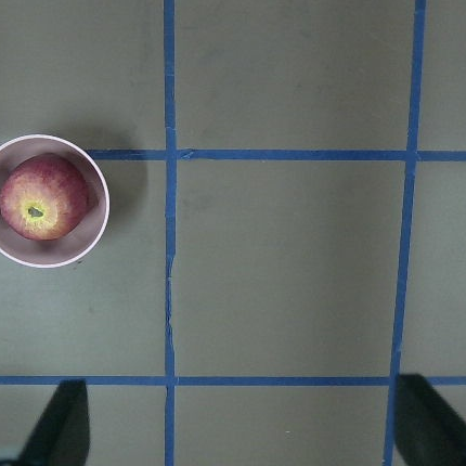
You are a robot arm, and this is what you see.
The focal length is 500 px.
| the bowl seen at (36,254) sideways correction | Left by 17 cm. |
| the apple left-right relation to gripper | Left. |
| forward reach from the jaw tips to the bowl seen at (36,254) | 31 cm. |
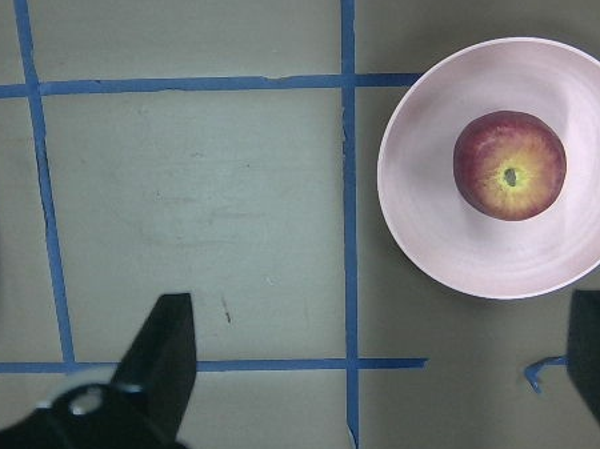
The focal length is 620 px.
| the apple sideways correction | Right by 10 cm. |
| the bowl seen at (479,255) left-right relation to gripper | Right. |
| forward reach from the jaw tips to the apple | 25 cm. |
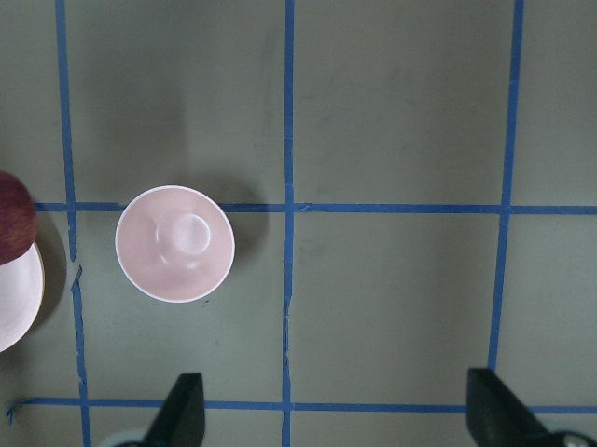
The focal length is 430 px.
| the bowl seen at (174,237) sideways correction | Left by 16 cm. |
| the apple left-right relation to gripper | Left. |
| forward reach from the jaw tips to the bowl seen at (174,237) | 33 cm. |
